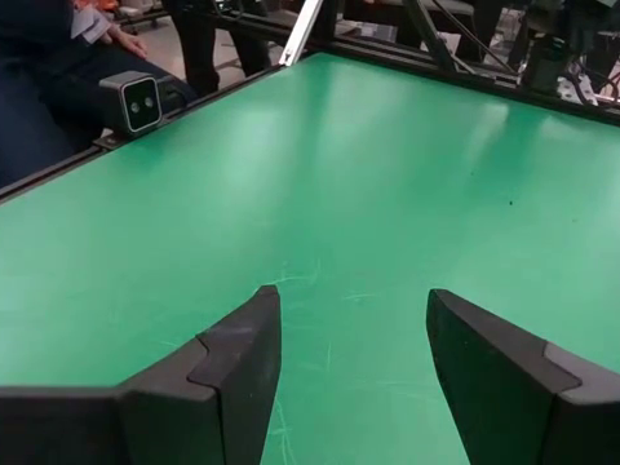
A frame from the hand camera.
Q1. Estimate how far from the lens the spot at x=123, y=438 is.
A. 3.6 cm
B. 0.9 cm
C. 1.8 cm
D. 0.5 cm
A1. A

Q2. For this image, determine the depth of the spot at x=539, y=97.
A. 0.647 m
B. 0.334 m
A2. A

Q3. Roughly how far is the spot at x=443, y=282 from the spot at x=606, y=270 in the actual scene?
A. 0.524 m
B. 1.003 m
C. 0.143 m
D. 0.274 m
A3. C

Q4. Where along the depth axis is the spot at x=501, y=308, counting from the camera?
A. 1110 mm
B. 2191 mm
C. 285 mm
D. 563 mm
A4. C

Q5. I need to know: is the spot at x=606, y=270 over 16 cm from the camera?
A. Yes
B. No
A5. A

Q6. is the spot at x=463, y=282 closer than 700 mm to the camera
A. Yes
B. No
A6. A

